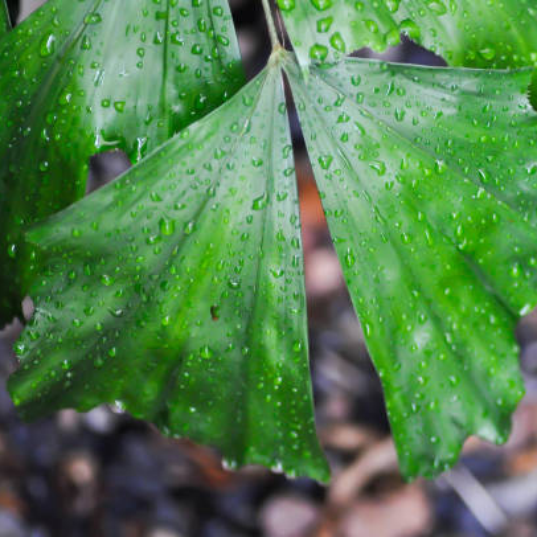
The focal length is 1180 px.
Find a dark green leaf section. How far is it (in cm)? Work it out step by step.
Pixel: (453, 234)
Edge pixels: (421, 68), (496, 441)
Span in the image = √((496 − 421)² + (441 − 68)²) = 380 px
Actual span ≈ 10.5 cm
Distance = focal length × actual span ÷ span in the image = 1180 × 10.5 ÷ 380 = 32.6 cm
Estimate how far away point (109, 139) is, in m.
0.322
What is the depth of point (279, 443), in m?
0.338
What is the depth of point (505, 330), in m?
0.337
